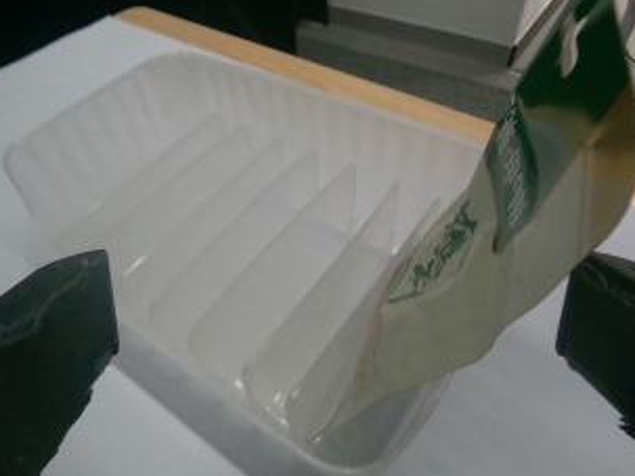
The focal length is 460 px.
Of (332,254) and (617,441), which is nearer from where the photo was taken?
(617,441)

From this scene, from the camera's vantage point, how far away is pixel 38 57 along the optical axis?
0.482m

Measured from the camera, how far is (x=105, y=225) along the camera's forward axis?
0.768ft

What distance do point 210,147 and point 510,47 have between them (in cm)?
165.1

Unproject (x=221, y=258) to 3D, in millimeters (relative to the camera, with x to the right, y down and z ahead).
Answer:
(-47, 10, 221)

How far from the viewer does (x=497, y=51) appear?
1.639m

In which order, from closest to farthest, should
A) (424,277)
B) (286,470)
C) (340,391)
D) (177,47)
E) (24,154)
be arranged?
(424,277) < (340,391) < (286,470) < (24,154) < (177,47)

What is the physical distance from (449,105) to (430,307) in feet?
5.024

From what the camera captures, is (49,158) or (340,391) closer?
(340,391)

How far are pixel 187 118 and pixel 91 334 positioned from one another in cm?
24.8

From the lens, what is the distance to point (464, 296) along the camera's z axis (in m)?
0.113

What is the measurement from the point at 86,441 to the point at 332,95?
216 millimetres

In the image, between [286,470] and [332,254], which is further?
[332,254]

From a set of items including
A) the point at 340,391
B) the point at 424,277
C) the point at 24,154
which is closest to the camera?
the point at 424,277

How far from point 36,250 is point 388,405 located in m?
0.249

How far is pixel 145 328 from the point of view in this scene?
0.196m

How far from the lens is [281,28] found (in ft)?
4.987

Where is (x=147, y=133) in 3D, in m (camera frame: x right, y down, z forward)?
(-0.110, -0.068, 0.289)

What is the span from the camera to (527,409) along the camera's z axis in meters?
0.220

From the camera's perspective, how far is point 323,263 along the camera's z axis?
0.273m

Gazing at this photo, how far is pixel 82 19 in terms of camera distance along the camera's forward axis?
3.111 ft

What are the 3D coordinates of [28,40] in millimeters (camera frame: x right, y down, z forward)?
(-557, -380, 846)

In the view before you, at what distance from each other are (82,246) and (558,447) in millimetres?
245
